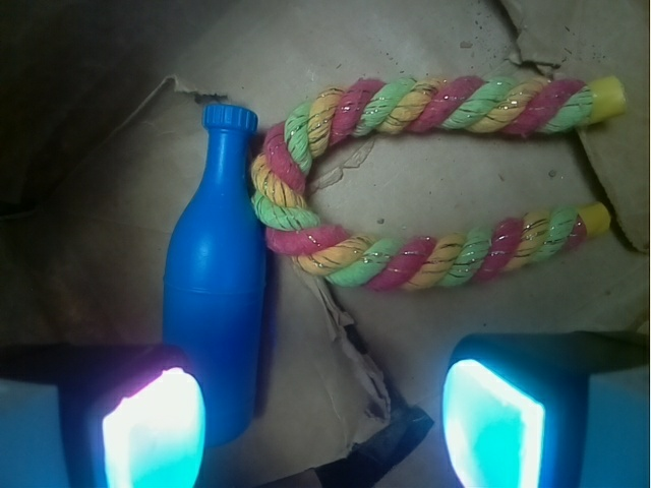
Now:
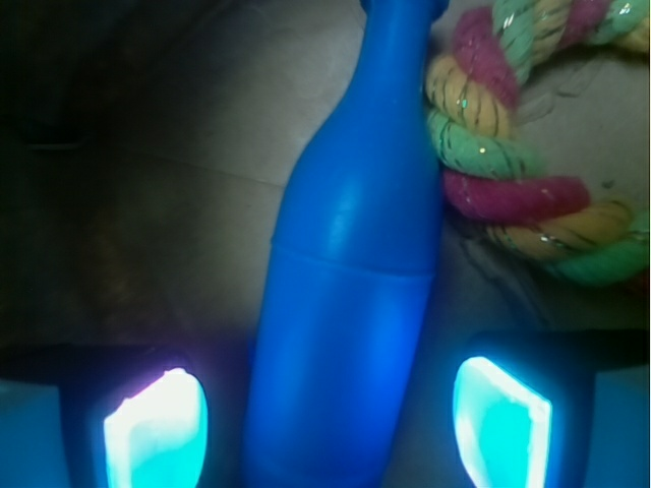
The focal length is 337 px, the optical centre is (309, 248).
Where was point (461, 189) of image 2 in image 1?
[271, 237]
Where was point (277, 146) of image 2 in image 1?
[173, 209]
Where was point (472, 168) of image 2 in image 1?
[273, 225]
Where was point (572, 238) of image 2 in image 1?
[326, 262]
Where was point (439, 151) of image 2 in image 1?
[257, 215]
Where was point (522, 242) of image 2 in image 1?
[306, 265]
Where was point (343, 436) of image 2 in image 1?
[210, 389]
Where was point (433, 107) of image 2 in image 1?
[254, 187]
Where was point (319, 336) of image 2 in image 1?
[190, 330]
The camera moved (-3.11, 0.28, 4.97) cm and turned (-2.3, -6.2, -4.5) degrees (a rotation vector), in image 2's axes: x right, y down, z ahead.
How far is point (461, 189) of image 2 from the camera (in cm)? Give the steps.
Same point in image 1: (271, 237)
Lens distortion: small
With the camera's turn undone = (271, 237) rotated by (2.3, 6.2, 4.5) degrees = (309, 222)
Shift in x = 309 - 461 = -152 px
Pixels from centre = 309 - 309 = 0 px
Depth = (focal length × move right - pixels from centre × move ahead) / shift = (337 × (-3.11) - 0 × 4.97) / (-152) = (-1048.07 - 0) / (-152) = -1048.07 / (-152) = 6.9 cm
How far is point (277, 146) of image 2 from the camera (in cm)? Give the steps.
Same point in image 1: (173, 209)
Lens distortion: small
With the camera's turn undone = (173, 209) rotated by (2.3, 6.2, 4.5) degrees = (217, 188)
Shift in x = 217 - 277 = -60 px
Pixels from centre = 217 - 309 = -92 px
Depth = (focal length × move right - pixels from centre × move ahead) / shift = (337 × (-3.11) - (-92) × 4.97) / (-60) = (-1048.07 - (-457.24)) / (-60) = -590.83 / (-60) = 9.8 cm
